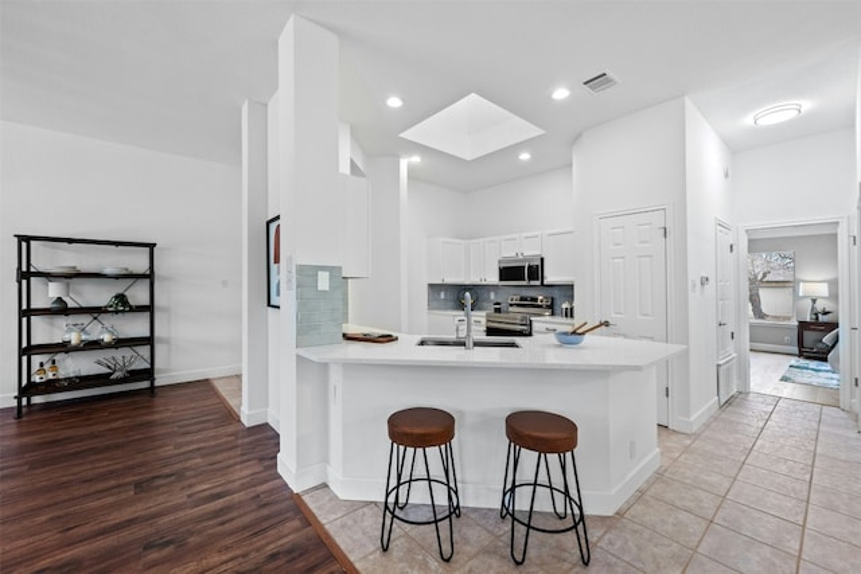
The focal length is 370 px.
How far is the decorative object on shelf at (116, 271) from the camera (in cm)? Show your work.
Endpoints: (101, 271), (131, 271)
Real span ≈ 34.1 cm
Apparent span = 131 - 101 = 30 px
Depth = focal length * real span / apparent span = 370 * 34.1 / 30 = 420.6 cm
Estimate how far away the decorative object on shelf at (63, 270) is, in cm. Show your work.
Endpoints: (46, 271), (80, 271)
Real span ≈ 36.2 cm
Apparent span = 80 - 46 = 34 px
Depth = focal length * real span / apparent span = 370 * 36.2 / 34 = 393.9 cm
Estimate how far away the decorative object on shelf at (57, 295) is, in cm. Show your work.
Endpoints: (57, 281), (57, 309)
Real span ≈ 31.0 cm
Apparent span = 309 - 281 = 28 px
Depth = focal length * real span / apparent span = 370 * 31.0 / 28 = 409.6 cm
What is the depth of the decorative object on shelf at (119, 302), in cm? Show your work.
Endpoints: (105, 306), (132, 306)
Real span ≈ 31.5 cm
Apparent span = 132 - 105 = 27 px
Depth = focal length * real span / apparent span = 370 * 31.5 / 27 = 431.7 cm
